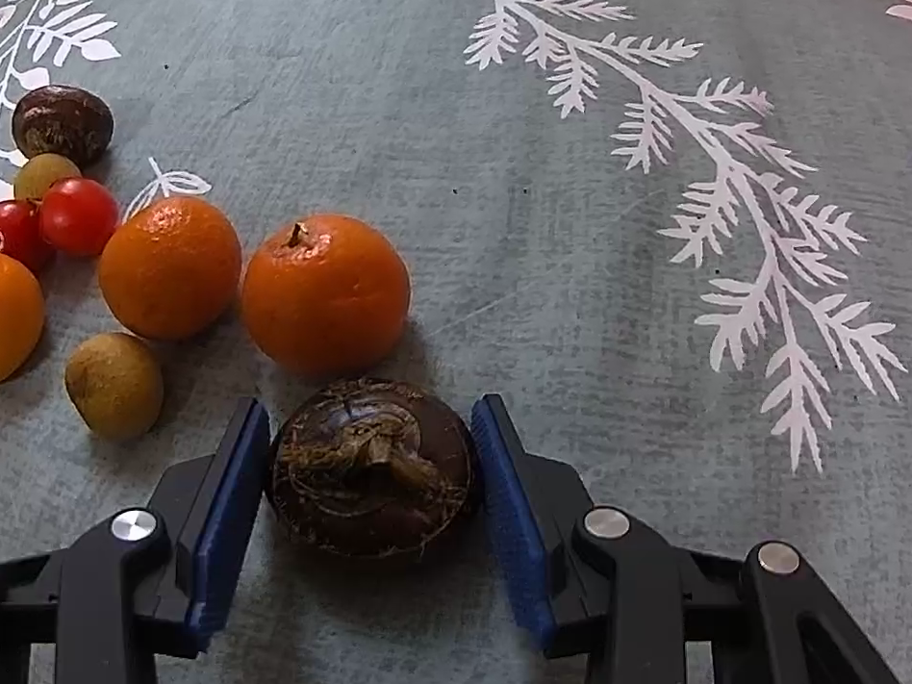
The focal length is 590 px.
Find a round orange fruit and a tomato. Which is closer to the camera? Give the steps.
Round orange fruit: pixel (324, 291), depth: about 12.6 cm
Tomato: pixel (78, 214), depth: about 17.5 cm
Depths: 12.6 < 17.5
Answer: round orange fruit
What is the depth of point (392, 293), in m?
0.13
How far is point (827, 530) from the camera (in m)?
0.09
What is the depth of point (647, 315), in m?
0.14
